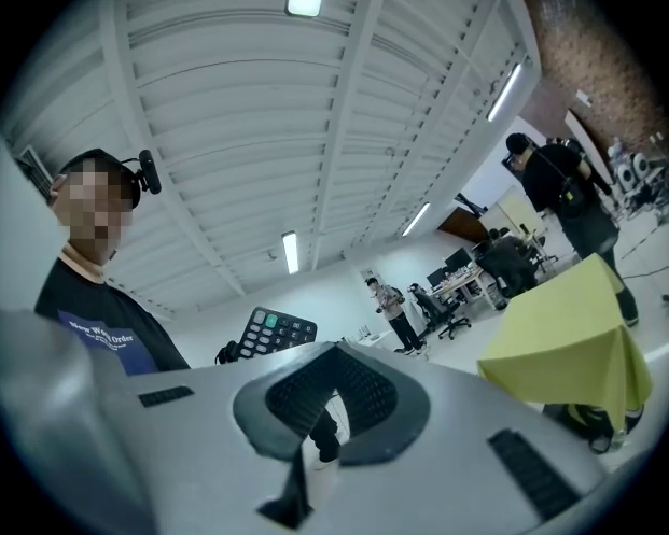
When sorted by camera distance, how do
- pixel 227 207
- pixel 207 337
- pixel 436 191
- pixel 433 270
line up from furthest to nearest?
pixel 433 270 → pixel 436 191 → pixel 207 337 → pixel 227 207

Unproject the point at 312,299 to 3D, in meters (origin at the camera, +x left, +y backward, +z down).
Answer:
(0.479, -3.555, 0.720)

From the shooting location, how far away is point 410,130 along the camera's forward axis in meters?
1.76

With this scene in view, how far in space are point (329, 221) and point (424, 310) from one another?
3076mm

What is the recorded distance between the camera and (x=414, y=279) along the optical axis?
418.6 cm

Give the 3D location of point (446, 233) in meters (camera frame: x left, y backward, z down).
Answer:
(-4.272, -5.439, -1.328)

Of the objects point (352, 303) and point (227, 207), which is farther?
point (352, 303)

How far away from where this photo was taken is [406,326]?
2876mm

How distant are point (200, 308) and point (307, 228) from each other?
3.01 m

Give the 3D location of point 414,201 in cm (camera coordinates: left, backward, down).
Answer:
(-198.5, -367.1, -164.5)

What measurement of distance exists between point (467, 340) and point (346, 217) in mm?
2933

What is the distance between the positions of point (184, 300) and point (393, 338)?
4.50 m

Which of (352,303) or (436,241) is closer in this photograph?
(352,303)

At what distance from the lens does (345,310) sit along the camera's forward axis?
11.603ft

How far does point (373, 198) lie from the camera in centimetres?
284.9

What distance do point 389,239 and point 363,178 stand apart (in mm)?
2772

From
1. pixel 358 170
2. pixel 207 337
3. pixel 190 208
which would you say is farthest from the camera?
pixel 207 337

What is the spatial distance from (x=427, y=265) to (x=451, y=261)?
50.54 inches

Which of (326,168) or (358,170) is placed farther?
(358,170)

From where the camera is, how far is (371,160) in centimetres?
203.3

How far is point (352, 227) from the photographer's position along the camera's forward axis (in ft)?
11.18

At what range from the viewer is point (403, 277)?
4150 mm

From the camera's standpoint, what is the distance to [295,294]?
3.55 m
